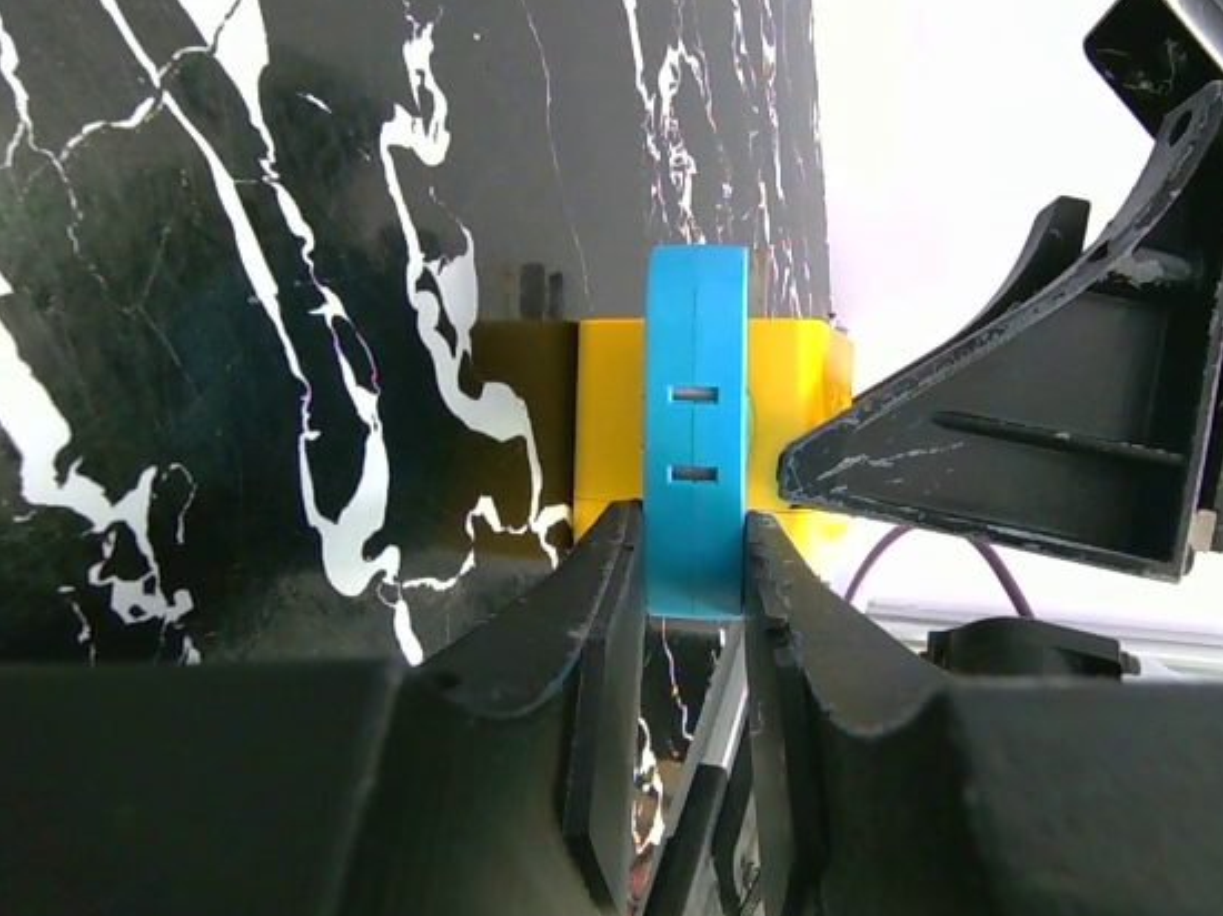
The breadth of the blue block @ [697, 290] is about 1.6 cm.
Measured from the camera, the blue block @ [697, 290] is 13.9 cm away.
In the real world, the longest dimension of the blue block @ [697, 290] is about 6.0 cm.
